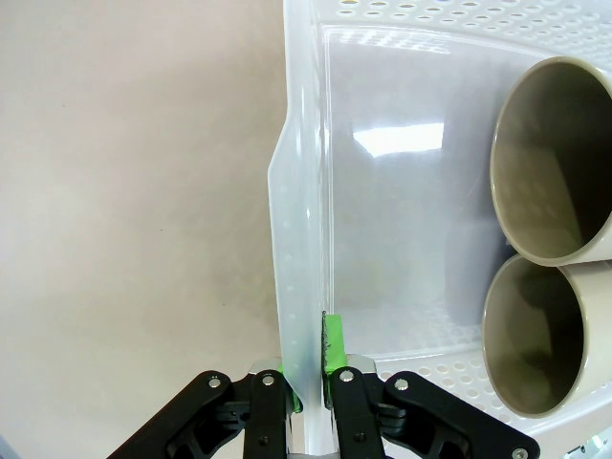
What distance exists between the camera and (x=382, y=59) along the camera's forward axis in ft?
0.46

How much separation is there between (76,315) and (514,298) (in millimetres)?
268

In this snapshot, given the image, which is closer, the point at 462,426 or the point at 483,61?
the point at 462,426

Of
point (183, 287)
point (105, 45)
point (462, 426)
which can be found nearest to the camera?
point (462, 426)

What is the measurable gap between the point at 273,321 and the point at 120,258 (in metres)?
0.09

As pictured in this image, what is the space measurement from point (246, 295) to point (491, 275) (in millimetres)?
140

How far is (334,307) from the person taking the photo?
182 millimetres

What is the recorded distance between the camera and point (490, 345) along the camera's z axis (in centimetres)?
16.7

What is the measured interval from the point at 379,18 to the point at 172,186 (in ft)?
0.41

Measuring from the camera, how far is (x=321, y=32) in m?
0.14

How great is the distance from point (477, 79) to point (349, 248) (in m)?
0.11

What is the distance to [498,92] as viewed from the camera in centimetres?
14.4

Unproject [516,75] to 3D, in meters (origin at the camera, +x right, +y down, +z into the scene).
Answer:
(0.108, -0.081, 0.140)

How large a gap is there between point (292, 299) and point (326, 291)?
0.08m

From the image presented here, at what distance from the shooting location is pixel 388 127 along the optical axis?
0.15 metres

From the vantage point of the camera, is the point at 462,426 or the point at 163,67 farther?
the point at 163,67

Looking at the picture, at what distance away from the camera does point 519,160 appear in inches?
5.96

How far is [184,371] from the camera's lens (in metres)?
0.20

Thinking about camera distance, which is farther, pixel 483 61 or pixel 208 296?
pixel 208 296

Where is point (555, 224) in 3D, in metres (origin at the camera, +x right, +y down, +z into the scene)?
(0.130, -0.005, 0.148)

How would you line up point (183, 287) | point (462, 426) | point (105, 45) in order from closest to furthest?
point (462, 426) < point (105, 45) < point (183, 287)

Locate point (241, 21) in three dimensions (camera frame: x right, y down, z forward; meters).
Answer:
(-0.029, -0.096, 0.135)

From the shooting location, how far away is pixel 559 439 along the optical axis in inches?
10.12
